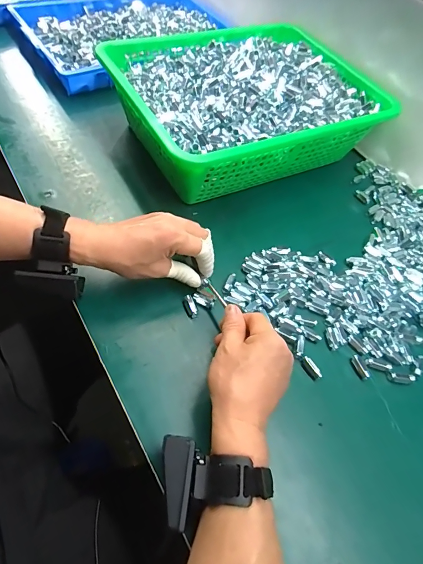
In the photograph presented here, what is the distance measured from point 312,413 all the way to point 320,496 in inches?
3.15

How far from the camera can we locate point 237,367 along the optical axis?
0.327 metres

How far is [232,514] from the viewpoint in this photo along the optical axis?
271 millimetres

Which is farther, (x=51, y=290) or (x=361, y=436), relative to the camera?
(x=51, y=290)

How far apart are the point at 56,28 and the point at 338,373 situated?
0.830 metres

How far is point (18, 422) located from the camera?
0.480m

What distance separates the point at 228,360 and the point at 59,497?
326mm

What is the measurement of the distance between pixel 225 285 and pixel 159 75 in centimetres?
36.3

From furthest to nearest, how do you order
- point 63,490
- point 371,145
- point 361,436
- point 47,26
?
point 47,26 → point 371,145 → point 63,490 → point 361,436

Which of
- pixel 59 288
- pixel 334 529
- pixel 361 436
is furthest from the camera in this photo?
pixel 59 288

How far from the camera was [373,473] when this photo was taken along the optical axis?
0.366 m

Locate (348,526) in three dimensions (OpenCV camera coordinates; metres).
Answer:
(0.127, 0.227, 0.336)

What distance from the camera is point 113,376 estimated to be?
1.226 feet

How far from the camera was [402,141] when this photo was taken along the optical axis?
61.8 cm

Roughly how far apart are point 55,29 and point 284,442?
859 millimetres

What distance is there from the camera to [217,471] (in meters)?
0.286

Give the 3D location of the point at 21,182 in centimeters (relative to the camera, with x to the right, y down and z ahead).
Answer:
(-27.7, -14.5, 50.9)

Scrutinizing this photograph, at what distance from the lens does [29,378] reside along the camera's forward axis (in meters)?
0.522

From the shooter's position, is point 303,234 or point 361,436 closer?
point 361,436

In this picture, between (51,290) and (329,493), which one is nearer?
(329,493)

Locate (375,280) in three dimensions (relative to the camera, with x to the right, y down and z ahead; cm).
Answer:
(21.9, -0.2, 49.1)

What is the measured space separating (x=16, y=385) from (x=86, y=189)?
30.2 cm

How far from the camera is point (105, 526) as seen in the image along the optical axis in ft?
1.390
